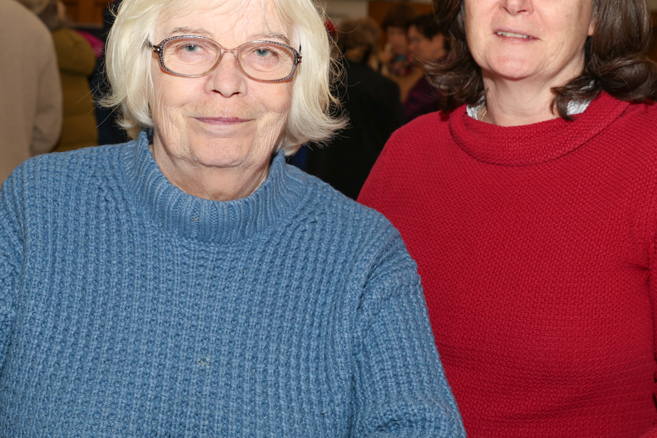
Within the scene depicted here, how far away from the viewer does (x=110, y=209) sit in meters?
1.36

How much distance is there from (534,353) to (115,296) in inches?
23.6

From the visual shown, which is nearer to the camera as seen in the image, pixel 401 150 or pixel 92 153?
pixel 92 153

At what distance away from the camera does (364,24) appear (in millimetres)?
5179

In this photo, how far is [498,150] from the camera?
1.58 m

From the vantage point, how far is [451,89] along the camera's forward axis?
5.75ft

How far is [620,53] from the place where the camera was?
1548mm

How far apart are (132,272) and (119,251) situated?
0.04m

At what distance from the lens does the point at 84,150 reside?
57.1 inches

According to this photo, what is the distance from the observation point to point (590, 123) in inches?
60.0

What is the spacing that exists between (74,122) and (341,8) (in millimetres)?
5633

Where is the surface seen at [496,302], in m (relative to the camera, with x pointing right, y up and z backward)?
(0.25, -0.12, -1.50)

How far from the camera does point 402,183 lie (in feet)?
5.61

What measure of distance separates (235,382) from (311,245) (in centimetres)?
22

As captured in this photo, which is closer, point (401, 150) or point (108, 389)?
point (108, 389)

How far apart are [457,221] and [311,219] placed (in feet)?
0.93

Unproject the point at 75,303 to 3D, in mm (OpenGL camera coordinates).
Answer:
(-329, -110, -1297)

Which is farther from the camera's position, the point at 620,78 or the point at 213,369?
the point at 620,78

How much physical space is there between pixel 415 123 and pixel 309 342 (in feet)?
2.00

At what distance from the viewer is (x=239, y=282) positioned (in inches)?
52.9

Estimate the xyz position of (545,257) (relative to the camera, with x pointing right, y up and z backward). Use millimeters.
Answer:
(315, -56, -1480)
